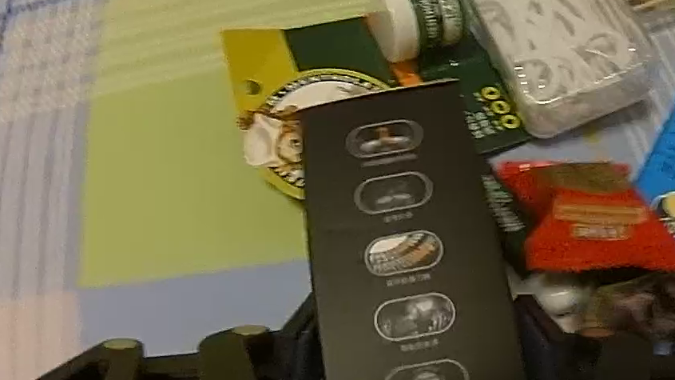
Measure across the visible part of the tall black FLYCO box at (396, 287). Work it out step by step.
Real size: about 4.2 cm
Edge pixels: (316, 301), (503, 269)
Size in pixels = sqrt((503 - 316)^2 + (301 - 269)^2) = 190 px
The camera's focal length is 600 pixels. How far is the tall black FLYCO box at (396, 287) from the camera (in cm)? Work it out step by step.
Depth = focal length * real size / size in pixels = 600 * 4.2 / 190 = 13.3 cm
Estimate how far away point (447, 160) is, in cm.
14.0
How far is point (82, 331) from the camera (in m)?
0.201
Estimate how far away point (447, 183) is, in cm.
13.8
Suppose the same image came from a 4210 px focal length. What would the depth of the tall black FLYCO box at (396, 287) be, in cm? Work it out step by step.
Depth = focal length * real size / size in pixels = 4210 * 4.2 / 190 = 93.1 cm
